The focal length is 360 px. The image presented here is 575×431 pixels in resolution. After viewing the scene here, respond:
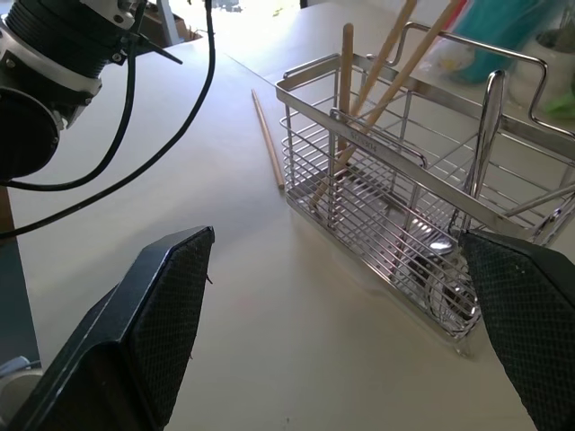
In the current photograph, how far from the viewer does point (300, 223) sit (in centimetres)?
36.3

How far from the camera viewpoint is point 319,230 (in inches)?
13.88

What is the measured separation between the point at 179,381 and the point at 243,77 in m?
0.60

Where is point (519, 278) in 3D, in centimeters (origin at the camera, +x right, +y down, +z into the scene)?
(5.0, 1.3, 7.4)

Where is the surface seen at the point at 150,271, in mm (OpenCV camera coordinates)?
(-27, 11, 70)

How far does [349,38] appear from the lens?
239 millimetres

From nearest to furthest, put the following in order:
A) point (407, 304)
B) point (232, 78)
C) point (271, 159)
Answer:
point (407, 304), point (271, 159), point (232, 78)

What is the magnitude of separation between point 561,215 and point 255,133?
36.1cm

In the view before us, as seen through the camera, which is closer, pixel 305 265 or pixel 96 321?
pixel 96 321

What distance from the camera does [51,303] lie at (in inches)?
12.41

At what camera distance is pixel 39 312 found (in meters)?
0.31

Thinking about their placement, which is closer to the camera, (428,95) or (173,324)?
(173,324)

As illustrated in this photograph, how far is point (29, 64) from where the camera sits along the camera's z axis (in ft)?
0.72

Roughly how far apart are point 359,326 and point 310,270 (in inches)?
2.61

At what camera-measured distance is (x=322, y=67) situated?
0.30 meters

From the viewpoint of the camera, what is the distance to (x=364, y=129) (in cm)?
26.6

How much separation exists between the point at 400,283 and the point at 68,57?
297 millimetres

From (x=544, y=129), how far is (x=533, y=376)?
195mm

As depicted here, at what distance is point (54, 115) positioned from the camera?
23.9cm

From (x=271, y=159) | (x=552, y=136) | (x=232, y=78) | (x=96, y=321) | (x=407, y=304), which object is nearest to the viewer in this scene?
(x=96, y=321)

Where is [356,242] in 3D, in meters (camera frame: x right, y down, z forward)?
(0.067, 0.025, 0.330)

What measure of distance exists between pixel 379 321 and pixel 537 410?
0.724ft

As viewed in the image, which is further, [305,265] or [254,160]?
[254,160]
